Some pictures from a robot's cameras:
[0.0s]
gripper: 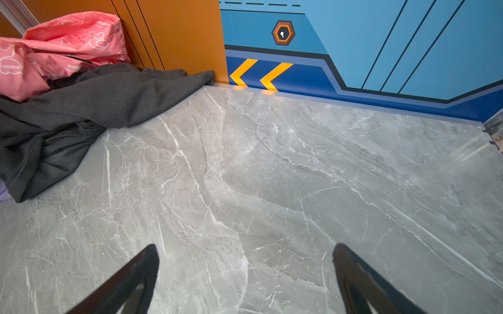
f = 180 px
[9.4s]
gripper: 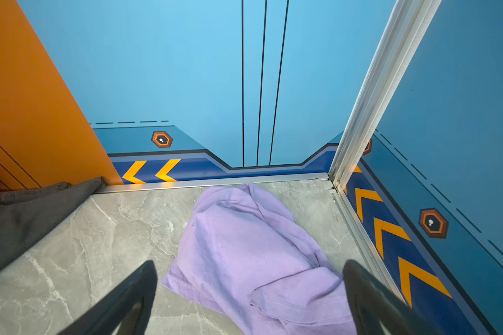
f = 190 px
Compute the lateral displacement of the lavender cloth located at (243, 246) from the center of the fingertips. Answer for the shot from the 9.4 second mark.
left: 10 millimeters
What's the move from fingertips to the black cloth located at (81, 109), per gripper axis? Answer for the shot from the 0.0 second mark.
left: 290 millimeters, then up: 11 millimeters, then forward: 255 millimeters
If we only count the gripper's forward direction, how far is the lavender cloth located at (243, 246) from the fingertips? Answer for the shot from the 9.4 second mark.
~156 millimeters
